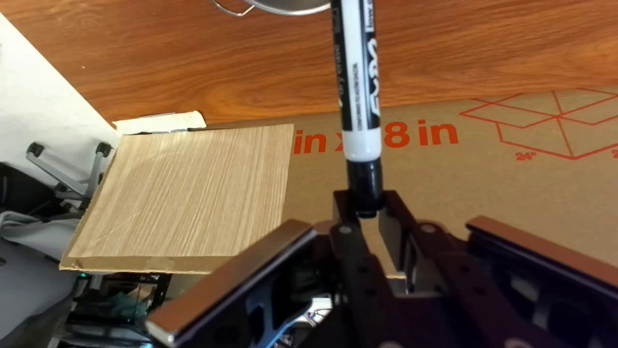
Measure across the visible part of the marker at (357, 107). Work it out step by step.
Real size ≈ 1.6 cm
Opposite edges: (340, 109), (379, 106)
Size in pixels = √((379 - 340)² + (109 - 106)²) = 39 px
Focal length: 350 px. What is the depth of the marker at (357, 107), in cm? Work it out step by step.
Distance = focal length × real size / size in pixels = 350 × 1.6 / 39 = 14.4 cm
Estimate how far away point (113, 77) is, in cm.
35.7
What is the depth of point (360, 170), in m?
0.155
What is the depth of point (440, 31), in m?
0.279
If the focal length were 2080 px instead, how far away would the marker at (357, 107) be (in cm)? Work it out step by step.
Distance = focal length × real size / size in pixels = 2080 × 1.6 / 39 = 85.3 cm
